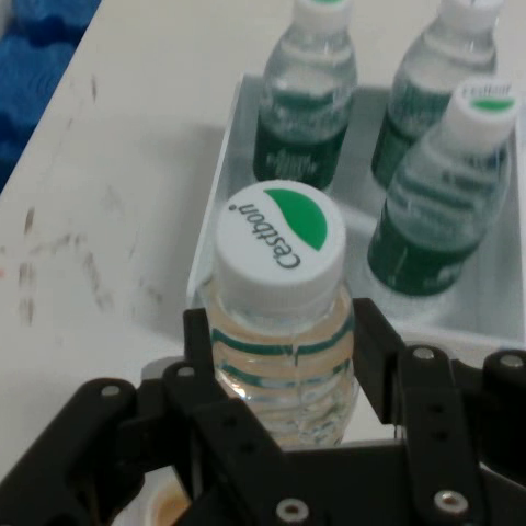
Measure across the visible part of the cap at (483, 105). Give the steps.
True size ≈ 3.7 cm
Endpoints: (471, 149), (492, 78)
Size in the image = sqrt((492 - 471)^2 + (149 - 78)^2) = 74 px
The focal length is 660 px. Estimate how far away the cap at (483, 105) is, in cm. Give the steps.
Depth = focal length * true size / size in the image = 660 * 3.7 / 74 = 33.0 cm
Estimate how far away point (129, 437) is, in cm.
13.7
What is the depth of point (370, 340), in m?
0.166
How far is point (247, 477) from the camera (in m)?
0.100
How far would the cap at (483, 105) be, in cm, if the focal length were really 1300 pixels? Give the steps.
Depth = focal length * true size / size in the image = 1300 * 3.7 / 74 = 65.0 cm
